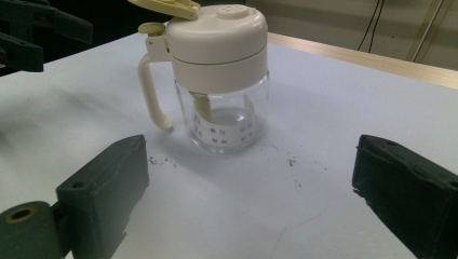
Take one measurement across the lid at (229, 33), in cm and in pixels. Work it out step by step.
Actual size: about 7.2 cm
Edge pixels: (168, 37), (266, 31)
Size in the image = sqrt((266 - 168)^2 + (37 - 31)^2) = 98 px
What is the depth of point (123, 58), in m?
0.42
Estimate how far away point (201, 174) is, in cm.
21.1
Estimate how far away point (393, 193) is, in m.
0.07
